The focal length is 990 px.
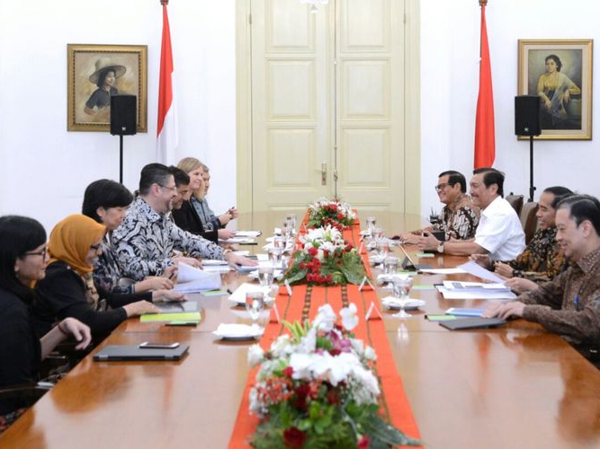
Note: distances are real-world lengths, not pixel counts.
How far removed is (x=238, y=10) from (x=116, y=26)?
147 centimetres

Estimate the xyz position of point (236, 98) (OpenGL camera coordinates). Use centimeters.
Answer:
(-77, 153, -1196)

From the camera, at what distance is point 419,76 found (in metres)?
12.0

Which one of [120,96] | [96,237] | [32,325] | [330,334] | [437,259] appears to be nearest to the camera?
[330,334]

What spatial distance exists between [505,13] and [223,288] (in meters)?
7.89

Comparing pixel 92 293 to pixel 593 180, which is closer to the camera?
pixel 92 293

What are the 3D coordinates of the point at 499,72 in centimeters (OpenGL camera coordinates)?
(238, 182, -1181)

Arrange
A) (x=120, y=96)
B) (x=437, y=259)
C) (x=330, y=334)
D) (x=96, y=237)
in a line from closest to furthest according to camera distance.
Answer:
(x=330, y=334) < (x=96, y=237) < (x=437, y=259) < (x=120, y=96)

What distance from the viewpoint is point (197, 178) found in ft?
26.6

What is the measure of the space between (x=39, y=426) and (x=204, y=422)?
43 centimetres

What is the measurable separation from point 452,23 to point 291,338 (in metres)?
10.1

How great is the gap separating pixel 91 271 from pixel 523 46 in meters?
8.54

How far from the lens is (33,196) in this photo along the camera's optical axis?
38.6 feet

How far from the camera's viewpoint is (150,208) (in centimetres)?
581

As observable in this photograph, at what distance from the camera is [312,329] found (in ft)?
7.09

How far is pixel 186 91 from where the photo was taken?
11.8 meters

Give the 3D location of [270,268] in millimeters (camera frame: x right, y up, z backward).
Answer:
(-141, -207, -4703)

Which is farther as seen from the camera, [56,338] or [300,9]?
[300,9]

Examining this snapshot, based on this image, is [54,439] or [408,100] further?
[408,100]

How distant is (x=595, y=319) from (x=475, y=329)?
0.45 m

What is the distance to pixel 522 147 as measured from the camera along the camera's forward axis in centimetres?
1184

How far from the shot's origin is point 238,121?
12.0 meters

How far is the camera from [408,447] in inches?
93.0
